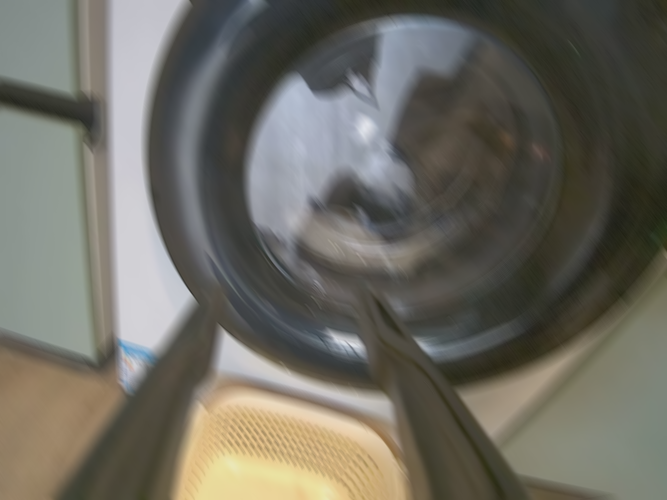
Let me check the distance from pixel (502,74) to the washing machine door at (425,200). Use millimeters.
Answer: In the real scene, pixel (502,74) and the washing machine door at (425,200) are separated by 129 mm, point to point.
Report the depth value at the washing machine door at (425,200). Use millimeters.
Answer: The washing machine door at (425,200) has a depth from the camera of 364 mm.
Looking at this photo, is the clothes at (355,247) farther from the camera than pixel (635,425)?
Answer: no
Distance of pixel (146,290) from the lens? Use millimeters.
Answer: In this image, the depth of pixel (146,290) is roughly 424 mm.
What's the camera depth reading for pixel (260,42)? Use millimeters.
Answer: Pixel (260,42) appears at a camera distance of 277 mm.
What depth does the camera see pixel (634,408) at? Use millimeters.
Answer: Measured from the camera, pixel (634,408) is 491 mm away.
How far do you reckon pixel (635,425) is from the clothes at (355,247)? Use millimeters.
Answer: In the real scene, pixel (635,425) and the clothes at (355,247) are separated by 487 mm, point to point.
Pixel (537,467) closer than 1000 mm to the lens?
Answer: yes
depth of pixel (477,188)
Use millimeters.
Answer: The estimated depth of pixel (477,188) from the camera is 355 mm.
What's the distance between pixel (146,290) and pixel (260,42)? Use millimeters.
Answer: Pixel (146,290) and pixel (260,42) sit about 330 mm from each other.
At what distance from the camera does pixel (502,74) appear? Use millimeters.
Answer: From where the picture was taken, pixel (502,74) is about 302 mm away.
